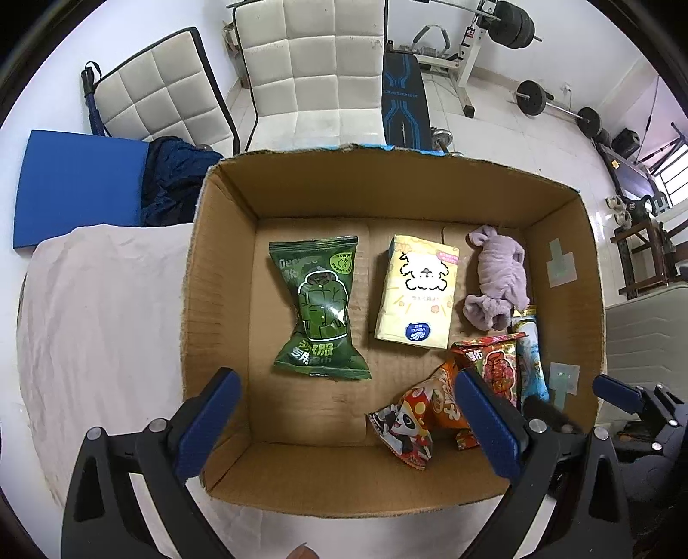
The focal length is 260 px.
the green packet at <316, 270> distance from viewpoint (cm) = 22
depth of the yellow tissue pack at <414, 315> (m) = 0.21
